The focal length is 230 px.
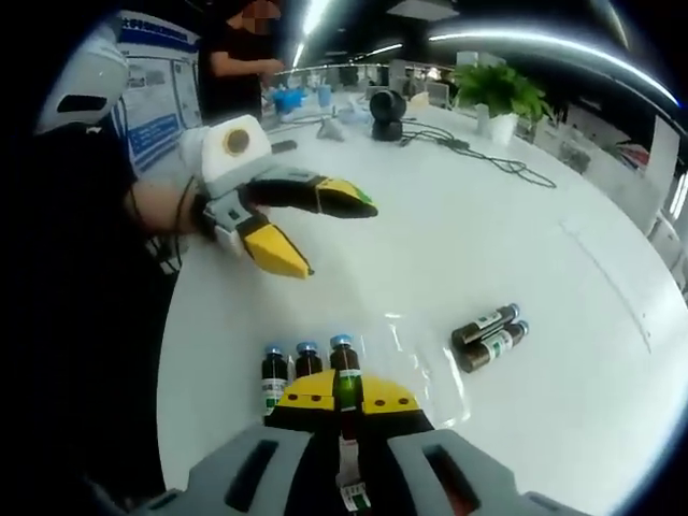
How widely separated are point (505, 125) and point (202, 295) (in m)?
0.92

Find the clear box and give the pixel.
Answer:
[430, 371]

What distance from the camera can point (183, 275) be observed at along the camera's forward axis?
0.23m

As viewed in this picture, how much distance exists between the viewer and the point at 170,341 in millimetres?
162

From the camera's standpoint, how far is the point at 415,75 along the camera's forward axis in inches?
126.93

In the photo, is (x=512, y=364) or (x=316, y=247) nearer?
(x=512, y=364)

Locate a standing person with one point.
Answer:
[242,53]

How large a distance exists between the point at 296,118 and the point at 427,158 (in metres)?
0.72

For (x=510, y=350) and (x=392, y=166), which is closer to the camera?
(x=510, y=350)

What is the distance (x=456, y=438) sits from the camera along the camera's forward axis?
0.166ft

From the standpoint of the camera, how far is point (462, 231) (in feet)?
0.82

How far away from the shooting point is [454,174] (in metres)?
0.37

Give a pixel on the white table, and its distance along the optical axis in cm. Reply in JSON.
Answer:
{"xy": [516, 237], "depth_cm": 24.3}

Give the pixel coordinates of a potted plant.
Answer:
(500, 91)

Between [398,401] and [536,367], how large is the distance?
0.480ft

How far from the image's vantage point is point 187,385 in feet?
0.44

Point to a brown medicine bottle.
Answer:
[343, 360]

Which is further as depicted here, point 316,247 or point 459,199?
point 459,199

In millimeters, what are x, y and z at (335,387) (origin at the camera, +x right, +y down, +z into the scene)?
(-9, 53, 88)

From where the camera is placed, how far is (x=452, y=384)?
136 millimetres

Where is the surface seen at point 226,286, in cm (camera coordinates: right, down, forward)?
(-13.6, 2.3, 21.0)

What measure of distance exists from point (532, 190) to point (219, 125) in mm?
511
